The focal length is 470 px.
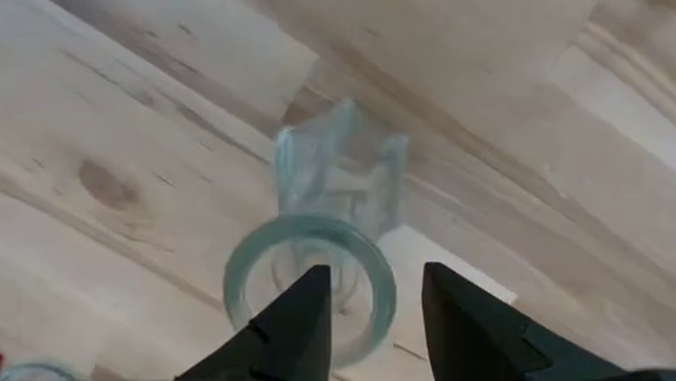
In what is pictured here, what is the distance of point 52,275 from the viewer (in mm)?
245

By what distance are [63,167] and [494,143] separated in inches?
8.20

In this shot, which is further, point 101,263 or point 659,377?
point 101,263

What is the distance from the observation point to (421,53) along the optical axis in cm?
20.5

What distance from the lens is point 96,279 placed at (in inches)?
9.61

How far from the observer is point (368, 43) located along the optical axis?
0.205 metres

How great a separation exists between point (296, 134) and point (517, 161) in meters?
0.102

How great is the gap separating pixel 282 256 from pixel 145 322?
8.7cm

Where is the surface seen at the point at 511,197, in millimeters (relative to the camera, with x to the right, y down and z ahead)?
(81, 3, 218)

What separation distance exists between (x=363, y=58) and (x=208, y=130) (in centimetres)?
7.9

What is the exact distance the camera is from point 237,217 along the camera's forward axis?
23.0cm

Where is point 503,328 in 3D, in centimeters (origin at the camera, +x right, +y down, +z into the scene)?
(2.6, 2.1, 7.2)

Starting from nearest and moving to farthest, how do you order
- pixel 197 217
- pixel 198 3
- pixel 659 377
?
pixel 659 377, pixel 198 3, pixel 197 217

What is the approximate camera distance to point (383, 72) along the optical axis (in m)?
0.208

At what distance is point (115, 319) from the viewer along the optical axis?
25.0cm

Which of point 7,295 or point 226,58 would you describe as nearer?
point 226,58

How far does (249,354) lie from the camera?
0.063 m
